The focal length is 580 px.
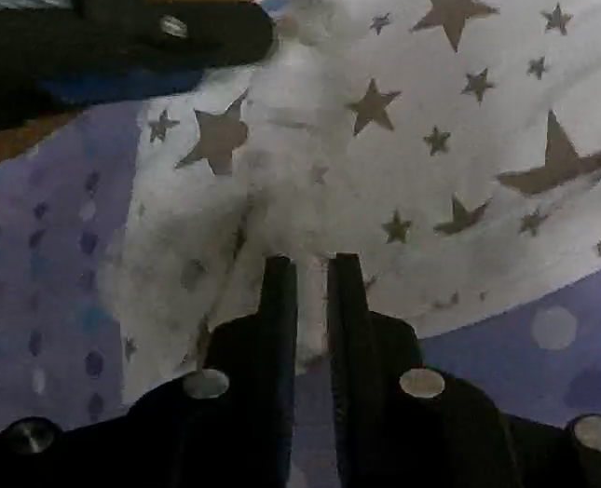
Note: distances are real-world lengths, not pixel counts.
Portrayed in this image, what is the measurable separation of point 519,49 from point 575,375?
0.330ft

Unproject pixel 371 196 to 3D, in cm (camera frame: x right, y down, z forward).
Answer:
(2.2, -1.4, 17.5)

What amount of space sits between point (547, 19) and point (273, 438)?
5.97 inches

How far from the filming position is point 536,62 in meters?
0.159

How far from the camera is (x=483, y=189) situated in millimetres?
158

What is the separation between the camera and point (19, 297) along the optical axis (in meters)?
0.273

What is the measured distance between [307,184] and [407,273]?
45 millimetres

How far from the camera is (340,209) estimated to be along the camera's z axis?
0.177m

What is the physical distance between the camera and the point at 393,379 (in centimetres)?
9.3

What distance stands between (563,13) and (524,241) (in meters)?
0.076

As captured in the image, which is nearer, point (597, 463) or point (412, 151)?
point (597, 463)

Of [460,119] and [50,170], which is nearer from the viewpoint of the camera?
[460,119]

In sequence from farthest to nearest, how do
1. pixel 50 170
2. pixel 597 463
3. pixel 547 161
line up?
pixel 50 170
pixel 547 161
pixel 597 463

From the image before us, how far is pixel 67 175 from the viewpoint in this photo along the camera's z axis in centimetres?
28.7

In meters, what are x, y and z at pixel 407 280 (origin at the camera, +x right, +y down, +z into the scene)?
(0.030, 0.011, 0.162)

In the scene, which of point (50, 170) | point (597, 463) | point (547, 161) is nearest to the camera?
point (597, 463)

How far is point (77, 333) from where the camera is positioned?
238 mm

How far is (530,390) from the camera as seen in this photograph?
13.6 centimetres

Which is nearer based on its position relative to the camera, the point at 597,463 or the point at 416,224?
the point at 597,463

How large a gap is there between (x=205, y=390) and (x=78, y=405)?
161 mm

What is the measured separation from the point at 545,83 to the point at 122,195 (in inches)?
7.38

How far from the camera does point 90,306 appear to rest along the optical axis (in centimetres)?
23.9

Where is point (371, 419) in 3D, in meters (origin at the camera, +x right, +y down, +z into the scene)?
(0.011, 0.027, 0.085)
